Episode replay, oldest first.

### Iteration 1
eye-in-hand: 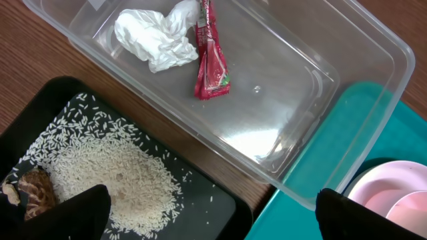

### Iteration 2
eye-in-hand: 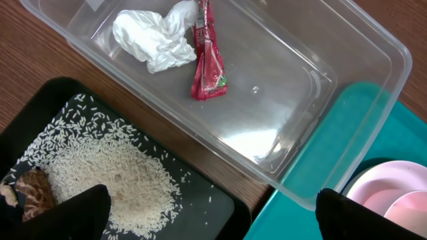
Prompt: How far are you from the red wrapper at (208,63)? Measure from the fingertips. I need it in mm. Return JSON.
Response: {"estimate_mm": 184}

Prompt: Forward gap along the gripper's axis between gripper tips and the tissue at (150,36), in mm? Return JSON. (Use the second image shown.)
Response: {"estimate_mm": 164}

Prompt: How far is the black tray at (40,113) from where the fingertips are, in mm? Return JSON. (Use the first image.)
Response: {"estimate_mm": 238}

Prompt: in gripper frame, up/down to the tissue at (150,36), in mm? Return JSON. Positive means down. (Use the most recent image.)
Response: {"down_mm": -52}

